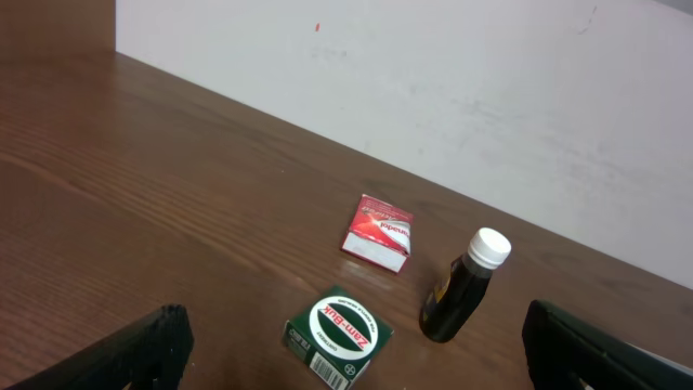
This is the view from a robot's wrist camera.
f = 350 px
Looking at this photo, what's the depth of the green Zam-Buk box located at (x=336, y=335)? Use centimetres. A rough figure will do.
Around 26 centimetres
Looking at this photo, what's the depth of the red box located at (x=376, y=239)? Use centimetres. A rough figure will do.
Around 37 centimetres
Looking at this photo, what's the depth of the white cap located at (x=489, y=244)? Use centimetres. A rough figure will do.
Around 28 centimetres
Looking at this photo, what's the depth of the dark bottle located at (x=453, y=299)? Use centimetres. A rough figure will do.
Around 30 centimetres
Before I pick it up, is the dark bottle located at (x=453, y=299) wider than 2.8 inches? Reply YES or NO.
NO
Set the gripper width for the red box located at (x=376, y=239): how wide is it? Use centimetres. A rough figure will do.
Around 7 centimetres
